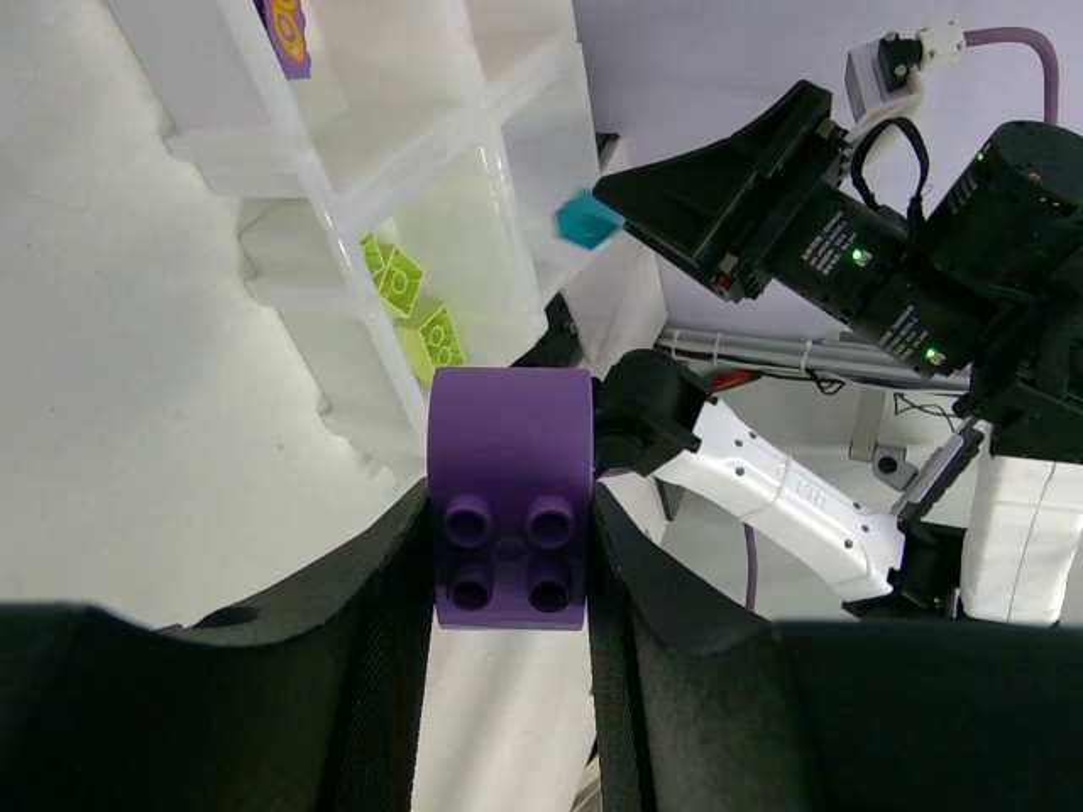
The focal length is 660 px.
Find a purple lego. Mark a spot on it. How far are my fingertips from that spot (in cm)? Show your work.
Where the fingertips would meet: pixel (512, 488), depth ≈ 14.9 cm
Purple lego: pixel (510, 430), depth ≈ 12.1 cm
Ahead = object depth - fingertip depth = 12.1 - 14.9 = -2.8 cm
Right of the fingertips ≈ 0.1 cm
Down from the fingertips ≈ -1.4 cm
Total distance = sqrt(ahead^2 + right^2 + down^2) = sqrt((-2.8)^2 + 0.1^2 + (-1.4)^2) = 3.1 cm
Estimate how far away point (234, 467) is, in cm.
32.9
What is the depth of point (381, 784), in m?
0.090
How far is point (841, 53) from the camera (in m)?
0.507
